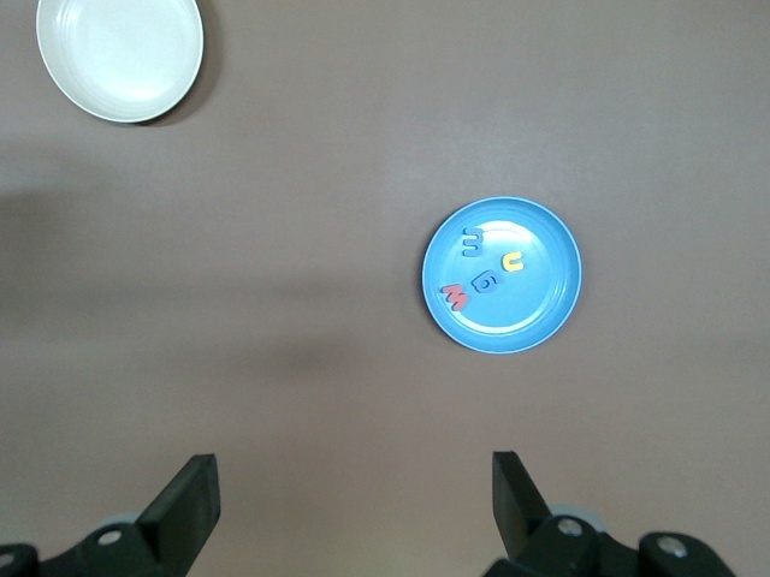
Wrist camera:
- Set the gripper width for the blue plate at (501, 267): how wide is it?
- 19.7 centimeters.
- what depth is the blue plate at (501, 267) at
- 59.7 centimeters.
